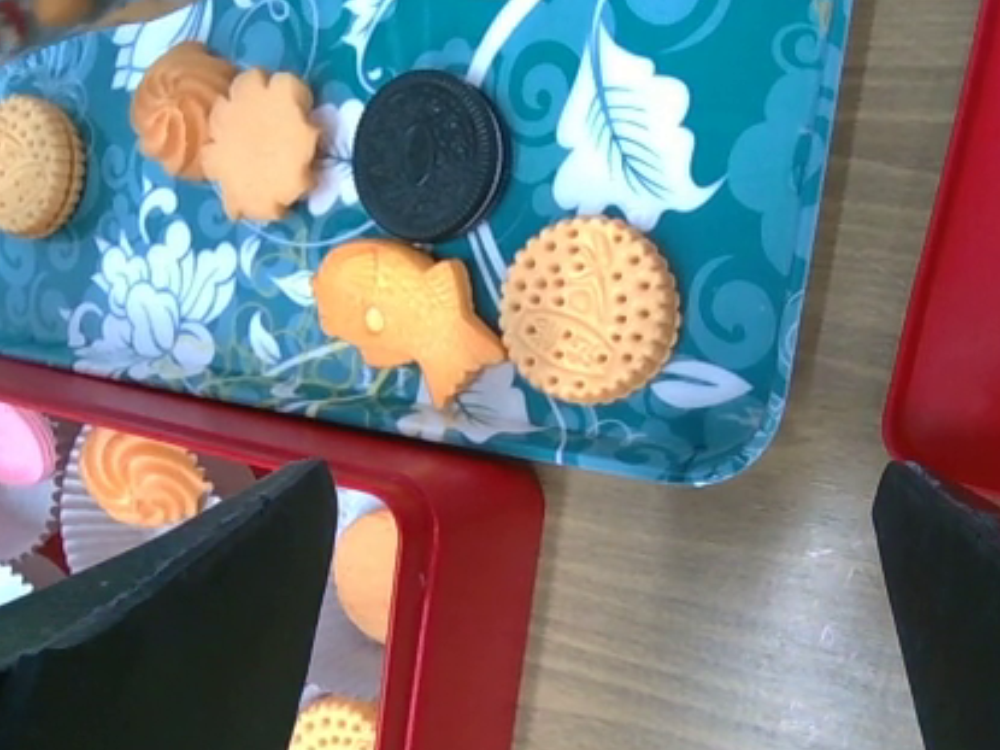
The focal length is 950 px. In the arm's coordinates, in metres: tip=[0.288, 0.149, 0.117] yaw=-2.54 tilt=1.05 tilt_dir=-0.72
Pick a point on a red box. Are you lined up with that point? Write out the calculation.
Red box: at (468, 512)
Going straight down, the gripper lands at: (757, 580)
Offset right in the image ~ -0.060 m
Offset up in the image ~ 0.017 m
Image right, in the arm's axes = (cos(yaw), sin(yaw)) = (cos(-2.54), sin(-2.54)) = (-0.824, -0.566)
Image up, in the arm's axes = (-sin(yaw), cos(yaw)) = (0.566, -0.824)
Move = offset right * image right + offset up * image up = -0.060 * (-0.824, -0.566) + 0.017 * (0.566, -0.824) = (0.059, 0.020) m
New position = tip + move = (0.288, 0.149) + (0.059, 0.020) = (0.347, 0.169) m
Length of the move = sqrt(0.059**2 + 0.020**2) = 0.062 m
Lined up (within 0.02 m)? 0.062 >= 0.02, so no
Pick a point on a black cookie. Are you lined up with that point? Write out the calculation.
Black cookie: at (430, 145)
Going straight down, the gripper lands at: (757, 580)
Offset right in the image ~ -0.078 m
Offset up in the image ~ 0.116 m
Image right, in the arm's axes = (cos(yaw), sin(yaw)) = (cos(-2.54), sin(-2.54)) = (-0.824, -0.566)
Image up, in the arm's axes = (-sin(yaw), cos(yaw)) = (0.566, -0.824)
Move = offset right * image right + offset up * image up = -0.078 * (-0.824, -0.566) + 0.116 * (0.566, -0.824) = (0.130, -0.051) m
New position = tip + move = (0.288, 0.149) + (0.130, -0.051) = (0.418, 0.098) m
Length of the move = sqrt(0.130**2 + (-0.051)**2) = 0.140 m
Lined up (within 0.02 m)? 0.140 >= 0.02, so no
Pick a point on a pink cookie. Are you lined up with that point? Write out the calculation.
Pink cookie: at (6, 440)
Going straight down, the gripper lands at: (757, 580)
Offset right in the image ~ -0.260 m
Offset up in the image ~ 0.050 m
Image right, in the arm's axes = (cos(yaw), sin(yaw)) = (cos(-2.54), sin(-2.54)) = (-0.824, -0.566)
Image up, in the arm's axes = (-sin(yaw), cos(yaw)) = (0.566, -0.824)
Move = offset right * image right + offset up * image up = -0.260 * (-0.824, -0.566) + 0.050 * (0.566, -0.824) = (0.243, 0.106) m
New position = tip + move = (0.288, 0.149) + (0.243, 0.106) = (0.531, 0.255) m
Length of the move = sqrt(0.243**2 + 0.106**2) = 0.265 m
Lined up (within 0.02 m)? 0.265 >= 0.02, so no
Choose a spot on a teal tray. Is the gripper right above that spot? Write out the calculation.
Teal tray: at (661, 61)
Going straight down, the gripper lands at: (757, 580)
Offset right in the image ~ -0.015 m
Offset up in the image ~ 0.132 m
Image right, in the arm's axes = (cos(yaw), sin(yaw)) = (cos(-2.54), sin(-2.54)) = (-0.824, -0.566)
Image up, in the arm's axes = (-sin(yaw), cos(yaw)) = (0.566, -0.824)
Move = offset right * image right + offset up * image up = -0.015 * (-0.824, -0.566) + 0.132 * (0.566, -0.824) = (0.087, -0.100) m
New position = tip + move = (0.288, 0.149) + (0.087, -0.100) = (0.375, 0.049) m
Length of the move = sqrt(0.087**2 + (-0.100)**2) = 0.133 m
Lined up (within 0.02 m)? 0.133 >= 0.02, so no
